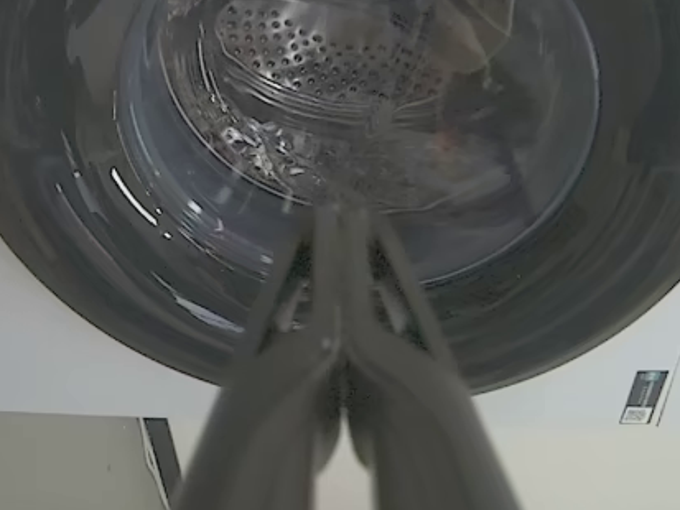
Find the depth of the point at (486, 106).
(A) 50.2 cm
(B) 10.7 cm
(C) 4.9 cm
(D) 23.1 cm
(A) 50.2 cm
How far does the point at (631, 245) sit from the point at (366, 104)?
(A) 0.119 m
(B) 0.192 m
(B) 0.192 m
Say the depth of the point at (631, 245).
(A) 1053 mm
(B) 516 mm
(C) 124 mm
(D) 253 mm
(B) 516 mm
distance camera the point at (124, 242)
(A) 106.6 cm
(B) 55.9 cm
(B) 55.9 cm
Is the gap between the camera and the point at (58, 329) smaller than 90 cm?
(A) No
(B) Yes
(B) Yes
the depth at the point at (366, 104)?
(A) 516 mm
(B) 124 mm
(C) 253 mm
(A) 516 mm
